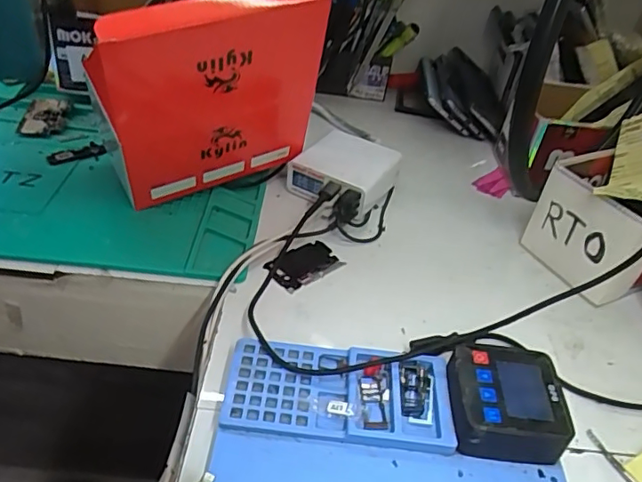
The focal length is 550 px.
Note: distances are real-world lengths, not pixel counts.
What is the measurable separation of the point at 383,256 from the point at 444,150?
263 millimetres

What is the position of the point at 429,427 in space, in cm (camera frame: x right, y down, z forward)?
(7.0, 12.1, 35.6)

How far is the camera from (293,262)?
1.570 feet

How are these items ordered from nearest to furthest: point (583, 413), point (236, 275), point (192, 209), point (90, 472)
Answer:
1. point (583, 413)
2. point (236, 275)
3. point (192, 209)
4. point (90, 472)

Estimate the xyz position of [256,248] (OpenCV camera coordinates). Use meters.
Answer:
(-0.054, 0.006, 0.462)

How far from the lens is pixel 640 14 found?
0.747 meters

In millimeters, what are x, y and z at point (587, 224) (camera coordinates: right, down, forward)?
(228, -14, 470)

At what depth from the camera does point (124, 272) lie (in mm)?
446

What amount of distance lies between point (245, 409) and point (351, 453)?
7.2cm

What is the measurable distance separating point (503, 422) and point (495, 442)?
14 millimetres

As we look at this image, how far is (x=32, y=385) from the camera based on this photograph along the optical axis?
3.992 feet

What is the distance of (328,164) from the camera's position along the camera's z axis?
534 mm

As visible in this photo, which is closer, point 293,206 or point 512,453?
point 512,453

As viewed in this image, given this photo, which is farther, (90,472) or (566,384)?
(90,472)

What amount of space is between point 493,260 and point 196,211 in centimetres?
28.8

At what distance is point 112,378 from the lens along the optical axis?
121.7 centimetres

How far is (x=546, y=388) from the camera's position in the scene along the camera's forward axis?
364 mm

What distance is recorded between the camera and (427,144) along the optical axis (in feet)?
2.363

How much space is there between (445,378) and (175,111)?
1.178 feet

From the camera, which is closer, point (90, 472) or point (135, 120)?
point (135, 120)

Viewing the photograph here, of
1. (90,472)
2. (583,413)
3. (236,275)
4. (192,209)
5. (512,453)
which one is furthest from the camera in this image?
(90,472)

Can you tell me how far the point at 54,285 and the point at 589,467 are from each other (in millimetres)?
422

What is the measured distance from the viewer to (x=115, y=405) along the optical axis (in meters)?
1.185
